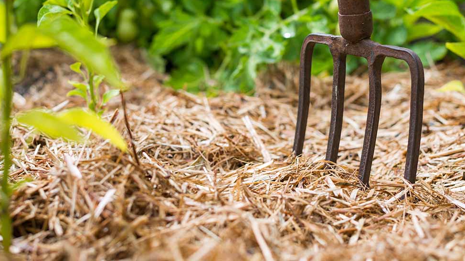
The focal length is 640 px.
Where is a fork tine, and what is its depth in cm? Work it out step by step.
Pixel: (372, 118)
Edge pixels: (364, 185), (377, 57)
Span in the image = √((377 - 364)² + (185 - 57)²) = 129 px
Actual span ≈ 17.1 cm
Distance from the camera = focal length · actual span / span in the image = 640 · 17.1 / 129 = 84.8 cm
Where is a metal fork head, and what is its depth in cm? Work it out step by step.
Pixel: (375, 97)
Edge pixels: (313, 34), (416, 177)
Span in the image = √((416 - 313)² + (177 - 34)²) = 176 px
Actual span ≈ 23.7 cm
Distance from the camera = focal length · actual span / span in the image = 640 · 23.7 / 176 = 86.2 cm
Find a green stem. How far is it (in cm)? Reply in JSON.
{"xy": [7, 126], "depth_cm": 66.1}
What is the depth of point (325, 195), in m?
0.791
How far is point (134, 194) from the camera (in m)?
0.729
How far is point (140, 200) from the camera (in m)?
0.729
